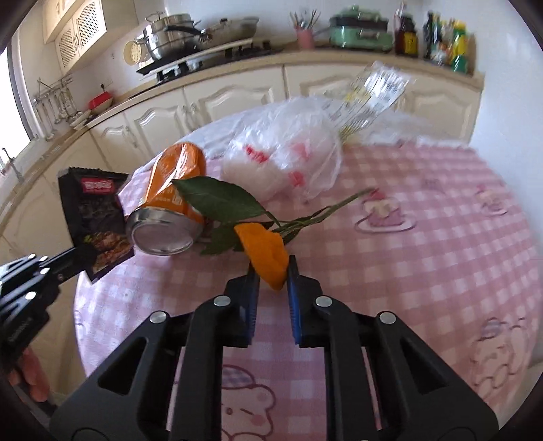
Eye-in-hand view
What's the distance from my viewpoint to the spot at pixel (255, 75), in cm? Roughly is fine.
64 centimetres
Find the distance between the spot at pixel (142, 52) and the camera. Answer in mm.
962 millimetres
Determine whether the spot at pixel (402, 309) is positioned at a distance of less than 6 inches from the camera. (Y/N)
Y
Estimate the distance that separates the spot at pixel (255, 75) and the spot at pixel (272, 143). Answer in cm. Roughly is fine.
62 centimetres
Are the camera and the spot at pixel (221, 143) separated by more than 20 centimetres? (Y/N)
Y
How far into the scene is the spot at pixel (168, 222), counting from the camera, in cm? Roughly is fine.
13 centimetres
